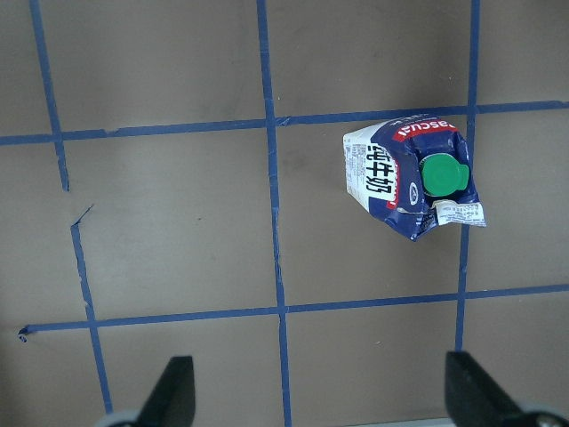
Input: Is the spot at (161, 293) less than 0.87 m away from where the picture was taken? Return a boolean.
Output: True
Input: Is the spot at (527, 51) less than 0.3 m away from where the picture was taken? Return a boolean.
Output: False
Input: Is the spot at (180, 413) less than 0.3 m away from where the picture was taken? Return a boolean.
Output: True
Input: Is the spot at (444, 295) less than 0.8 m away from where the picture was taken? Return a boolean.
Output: True
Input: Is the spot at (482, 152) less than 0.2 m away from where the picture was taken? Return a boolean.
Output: False
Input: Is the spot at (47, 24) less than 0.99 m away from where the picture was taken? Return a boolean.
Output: True
